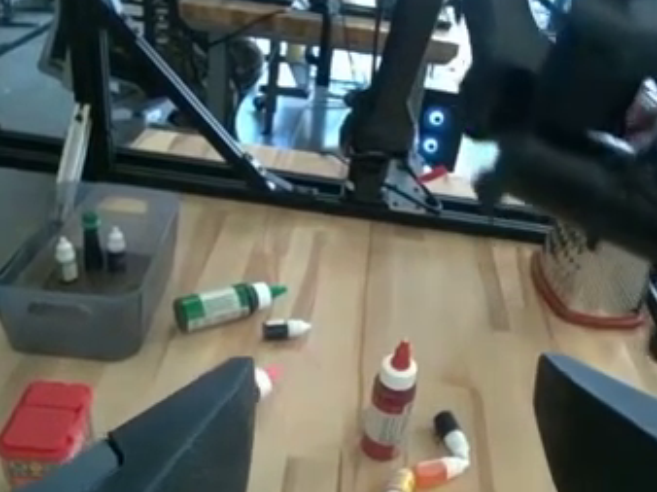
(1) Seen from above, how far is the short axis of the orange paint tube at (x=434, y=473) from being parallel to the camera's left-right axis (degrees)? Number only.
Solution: 68
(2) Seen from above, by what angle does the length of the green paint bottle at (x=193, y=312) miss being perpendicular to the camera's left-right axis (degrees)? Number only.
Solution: 56
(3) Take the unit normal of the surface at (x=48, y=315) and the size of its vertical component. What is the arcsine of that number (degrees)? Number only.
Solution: 6
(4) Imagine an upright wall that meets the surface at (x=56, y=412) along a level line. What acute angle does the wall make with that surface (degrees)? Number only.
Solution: 88
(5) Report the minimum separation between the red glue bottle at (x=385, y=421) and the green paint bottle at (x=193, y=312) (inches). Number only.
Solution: 7.3
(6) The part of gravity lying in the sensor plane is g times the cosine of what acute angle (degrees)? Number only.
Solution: 33
